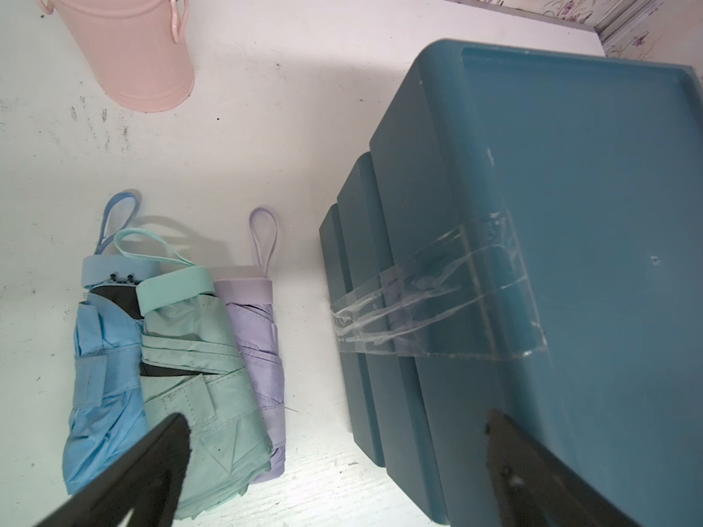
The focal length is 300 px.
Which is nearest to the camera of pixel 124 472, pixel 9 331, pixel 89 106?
pixel 124 472

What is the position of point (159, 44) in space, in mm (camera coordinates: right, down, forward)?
(-168, -180, 251)

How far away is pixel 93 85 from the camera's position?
0.963ft

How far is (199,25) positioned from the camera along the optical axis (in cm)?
34.6

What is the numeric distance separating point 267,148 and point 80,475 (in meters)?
0.304

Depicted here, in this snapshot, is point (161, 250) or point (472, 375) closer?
point (472, 375)

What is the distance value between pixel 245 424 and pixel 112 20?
0.988ft

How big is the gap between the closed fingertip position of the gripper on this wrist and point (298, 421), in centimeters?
21.3

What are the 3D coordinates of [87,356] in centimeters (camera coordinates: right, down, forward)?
(-19.5, 6.4, 21.2)

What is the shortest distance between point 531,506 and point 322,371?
236mm

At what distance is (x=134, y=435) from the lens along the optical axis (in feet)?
0.675

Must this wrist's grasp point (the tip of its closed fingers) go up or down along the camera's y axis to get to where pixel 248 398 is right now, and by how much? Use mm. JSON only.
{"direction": "down", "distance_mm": 45}

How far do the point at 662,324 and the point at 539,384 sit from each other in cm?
8.0

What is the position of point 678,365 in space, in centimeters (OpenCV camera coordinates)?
(13.8, 4.0, 13.1)

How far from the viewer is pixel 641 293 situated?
133mm

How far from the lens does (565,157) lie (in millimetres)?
137

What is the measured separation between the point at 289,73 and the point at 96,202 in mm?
256

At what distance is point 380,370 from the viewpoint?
0.700 feet

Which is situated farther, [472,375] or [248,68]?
[248,68]

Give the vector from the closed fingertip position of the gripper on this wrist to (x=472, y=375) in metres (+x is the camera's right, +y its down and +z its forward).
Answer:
(0.052, -0.007, 0.028)

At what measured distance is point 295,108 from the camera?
0.359m

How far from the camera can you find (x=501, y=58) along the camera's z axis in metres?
0.137

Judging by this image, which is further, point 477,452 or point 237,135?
point 237,135

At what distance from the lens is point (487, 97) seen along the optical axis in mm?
130

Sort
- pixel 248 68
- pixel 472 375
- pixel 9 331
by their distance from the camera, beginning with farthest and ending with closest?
1. pixel 248 68
2. pixel 9 331
3. pixel 472 375

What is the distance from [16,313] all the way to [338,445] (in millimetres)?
299

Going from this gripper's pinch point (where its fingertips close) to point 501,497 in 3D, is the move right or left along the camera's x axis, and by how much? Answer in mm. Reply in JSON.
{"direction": "right", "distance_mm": 47}
